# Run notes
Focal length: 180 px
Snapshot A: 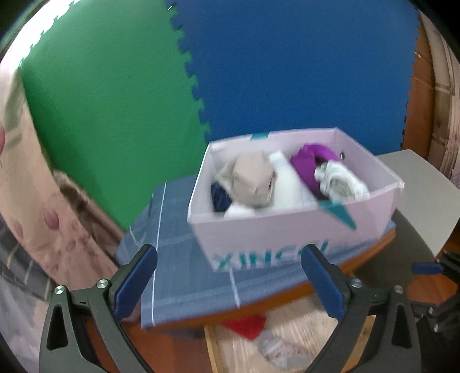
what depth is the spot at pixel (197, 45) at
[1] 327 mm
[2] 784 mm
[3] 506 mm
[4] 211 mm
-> [1] 327 mm
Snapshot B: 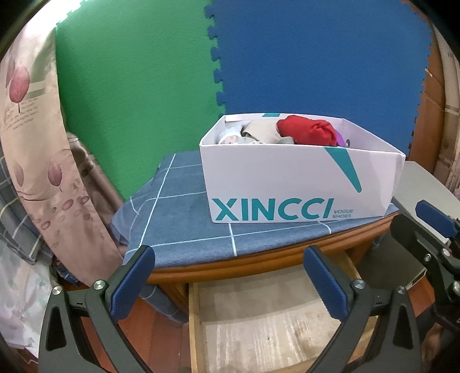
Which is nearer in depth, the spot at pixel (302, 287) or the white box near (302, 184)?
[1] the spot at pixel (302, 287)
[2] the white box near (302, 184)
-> [2] the white box near (302, 184)
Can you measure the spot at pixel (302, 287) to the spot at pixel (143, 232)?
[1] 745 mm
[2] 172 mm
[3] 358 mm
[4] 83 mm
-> [3] 358 mm
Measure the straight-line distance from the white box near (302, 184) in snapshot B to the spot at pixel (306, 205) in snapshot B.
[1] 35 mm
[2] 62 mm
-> [1] 35 mm
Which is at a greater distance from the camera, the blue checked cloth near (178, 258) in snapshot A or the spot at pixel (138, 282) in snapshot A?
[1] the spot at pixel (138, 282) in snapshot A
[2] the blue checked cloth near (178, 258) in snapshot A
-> [2] the blue checked cloth near (178, 258) in snapshot A
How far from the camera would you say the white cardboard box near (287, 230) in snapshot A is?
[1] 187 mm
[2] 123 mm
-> [1] 187 mm
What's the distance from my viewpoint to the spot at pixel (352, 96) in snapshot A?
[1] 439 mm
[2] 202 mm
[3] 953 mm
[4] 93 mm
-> [1] 439 mm
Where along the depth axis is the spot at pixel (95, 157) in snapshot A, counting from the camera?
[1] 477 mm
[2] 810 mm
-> [1] 477 mm
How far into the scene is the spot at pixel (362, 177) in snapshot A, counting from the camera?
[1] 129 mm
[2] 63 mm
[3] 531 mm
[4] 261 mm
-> [4] 261 mm
